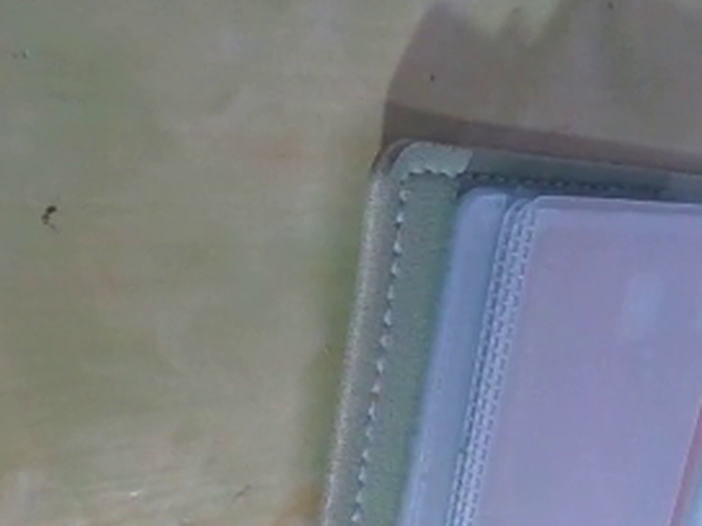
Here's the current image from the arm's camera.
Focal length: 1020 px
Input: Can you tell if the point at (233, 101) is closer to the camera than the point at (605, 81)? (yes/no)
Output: Yes.
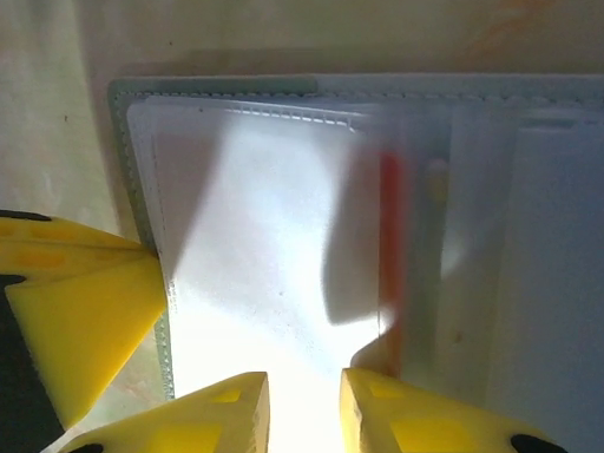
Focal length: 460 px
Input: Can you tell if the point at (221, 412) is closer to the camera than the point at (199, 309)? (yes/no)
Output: Yes.
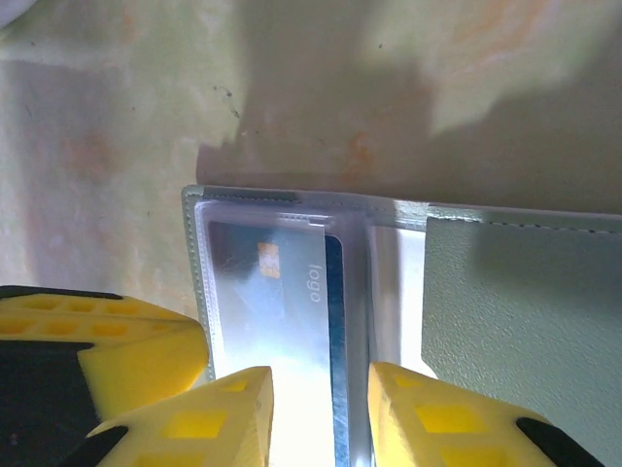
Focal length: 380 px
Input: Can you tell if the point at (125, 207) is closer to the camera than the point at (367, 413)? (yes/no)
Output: No.
